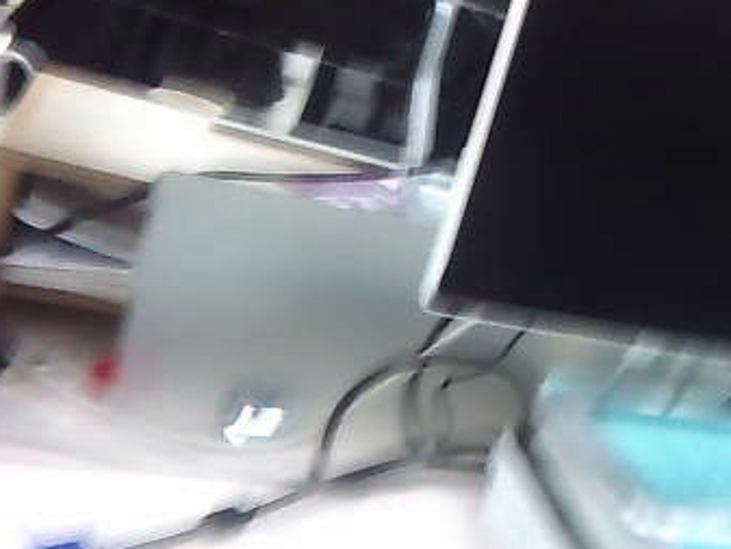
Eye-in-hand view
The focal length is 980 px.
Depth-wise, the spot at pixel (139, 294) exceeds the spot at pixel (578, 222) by 6.8 in.
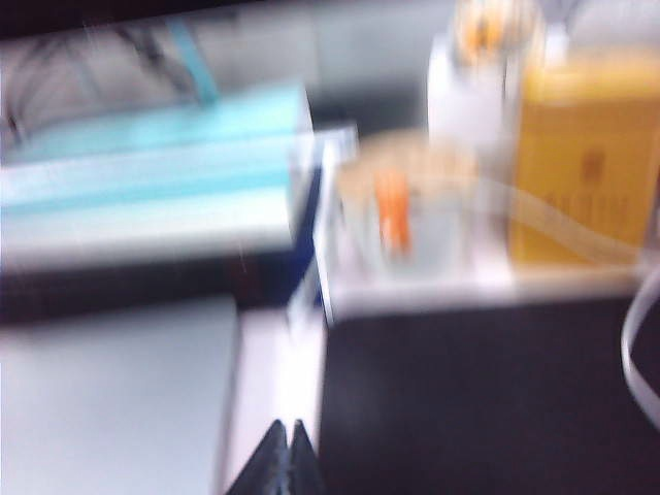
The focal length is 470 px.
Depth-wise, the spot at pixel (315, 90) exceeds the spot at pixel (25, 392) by 9.4 in.
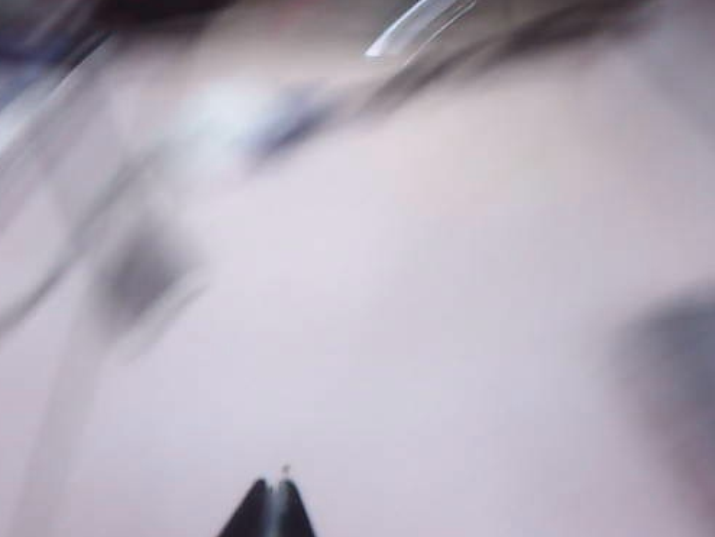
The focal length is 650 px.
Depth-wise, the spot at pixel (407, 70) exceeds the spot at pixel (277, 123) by 2.8 in.
